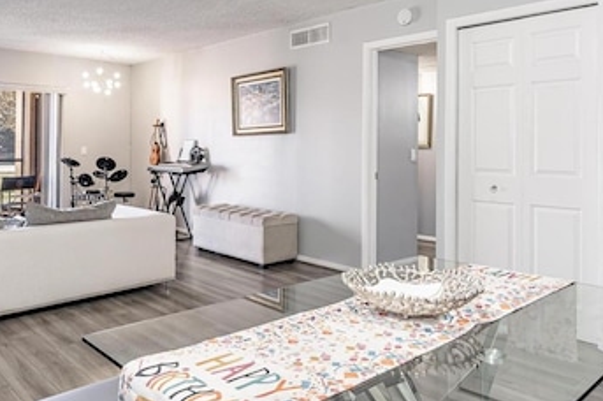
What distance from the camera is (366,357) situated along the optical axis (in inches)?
47.3

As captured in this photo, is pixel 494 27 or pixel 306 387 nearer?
pixel 306 387

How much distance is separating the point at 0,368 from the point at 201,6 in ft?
10.7

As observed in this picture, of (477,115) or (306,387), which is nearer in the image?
(306,387)

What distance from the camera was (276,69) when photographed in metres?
5.41

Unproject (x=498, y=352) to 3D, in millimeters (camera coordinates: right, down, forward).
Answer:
(498, 380, 1379)

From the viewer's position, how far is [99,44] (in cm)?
620

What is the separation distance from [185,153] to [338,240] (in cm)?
270

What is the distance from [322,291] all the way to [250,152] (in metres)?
4.30

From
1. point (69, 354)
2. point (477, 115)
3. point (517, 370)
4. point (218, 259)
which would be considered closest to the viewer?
point (517, 370)

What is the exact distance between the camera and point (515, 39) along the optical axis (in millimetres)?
3405

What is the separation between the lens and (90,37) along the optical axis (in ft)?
18.9

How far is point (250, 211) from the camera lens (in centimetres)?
554

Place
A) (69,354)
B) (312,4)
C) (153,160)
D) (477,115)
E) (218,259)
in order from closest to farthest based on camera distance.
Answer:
(69,354) → (477,115) → (312,4) → (218,259) → (153,160)

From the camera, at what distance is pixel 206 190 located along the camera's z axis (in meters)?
6.65

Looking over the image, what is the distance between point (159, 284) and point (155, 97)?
3.84 metres

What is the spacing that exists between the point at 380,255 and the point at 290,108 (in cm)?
177

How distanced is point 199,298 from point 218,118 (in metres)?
2.87

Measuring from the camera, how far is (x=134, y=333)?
1.42 metres

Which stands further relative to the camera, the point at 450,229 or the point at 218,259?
the point at 218,259

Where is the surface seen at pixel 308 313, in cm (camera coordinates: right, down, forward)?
(1, 32, 150)

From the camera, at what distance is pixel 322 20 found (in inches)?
194

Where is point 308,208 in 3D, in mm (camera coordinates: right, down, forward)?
(58, 60, 5314)
